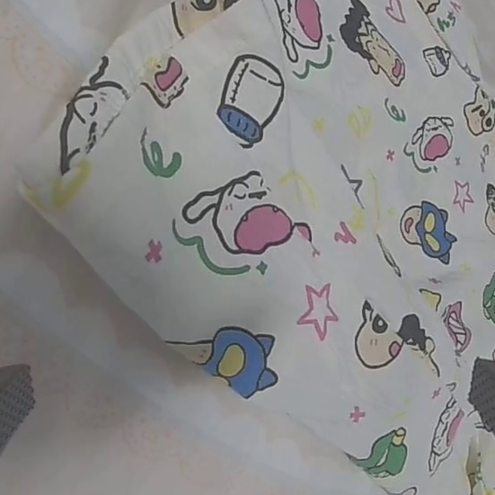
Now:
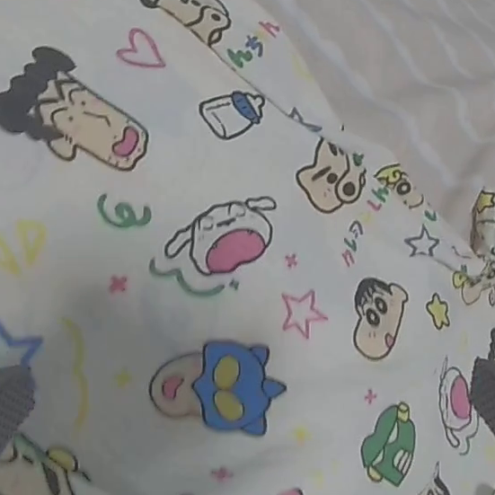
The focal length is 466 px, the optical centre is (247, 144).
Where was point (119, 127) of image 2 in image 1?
[393, 58]
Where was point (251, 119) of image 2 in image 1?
[445, 66]
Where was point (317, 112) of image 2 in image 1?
[476, 69]
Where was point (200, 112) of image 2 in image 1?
[424, 56]
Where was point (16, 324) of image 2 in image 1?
[353, 170]
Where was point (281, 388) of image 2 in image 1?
[453, 239]
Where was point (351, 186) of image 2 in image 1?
[489, 120]
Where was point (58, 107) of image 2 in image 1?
[368, 39]
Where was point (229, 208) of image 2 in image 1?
[435, 121]
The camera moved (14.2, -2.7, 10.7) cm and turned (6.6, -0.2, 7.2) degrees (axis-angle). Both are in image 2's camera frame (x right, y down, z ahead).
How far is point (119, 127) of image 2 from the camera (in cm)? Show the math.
Match in image 1: (393, 58)
Lens distortion: small
Without the rotation = (393, 58) rotated by (-6.6, 0.2, -7.2) degrees = (384, 95)
Shift in x = 384 - 119 = 265 px
Pixels from centre = 384 - 247 = 137 px
Depth = (focal length * move right - pixels from centre * move ahead) / shift = (466 * 14.2 - 137 * 10.7) / 265 = (6617.2 - 1465.9) / 265 = 5151.3 / 265 = 19.4 cm
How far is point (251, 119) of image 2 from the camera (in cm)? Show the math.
Match in image 1: (445, 66)
Lens distortion: too large to triangulate
Depth by eye: about 23.3 cm
